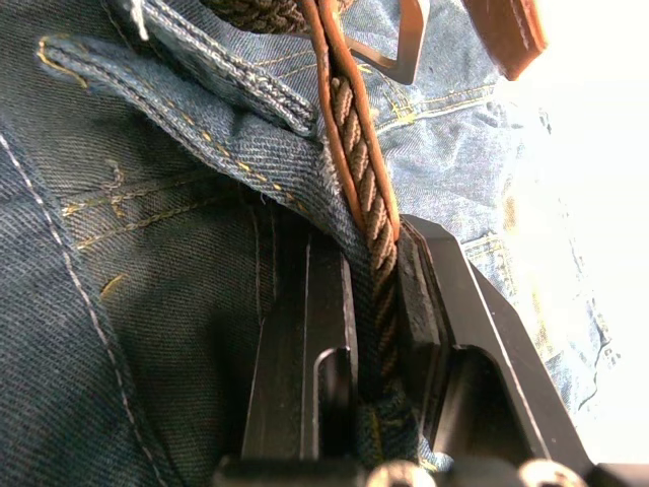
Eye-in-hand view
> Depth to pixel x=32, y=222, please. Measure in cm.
7.3cm.
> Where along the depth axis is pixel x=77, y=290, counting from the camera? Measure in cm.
7.5cm.
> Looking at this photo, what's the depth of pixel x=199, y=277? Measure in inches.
3.6in.
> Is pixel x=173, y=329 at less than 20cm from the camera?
Yes.
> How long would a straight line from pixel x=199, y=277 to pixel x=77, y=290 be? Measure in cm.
2.5cm.
